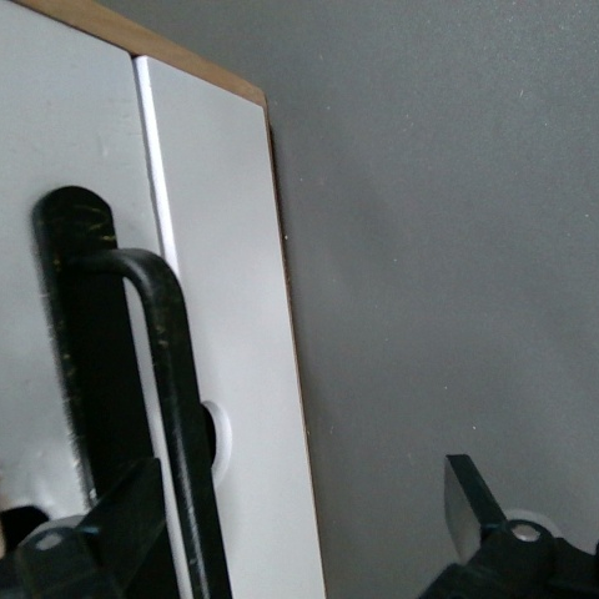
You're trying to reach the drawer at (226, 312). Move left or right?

left

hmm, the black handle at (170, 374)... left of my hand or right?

left

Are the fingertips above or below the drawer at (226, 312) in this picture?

below

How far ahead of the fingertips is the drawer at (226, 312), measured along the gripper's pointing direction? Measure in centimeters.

approx. 7.3 centimeters

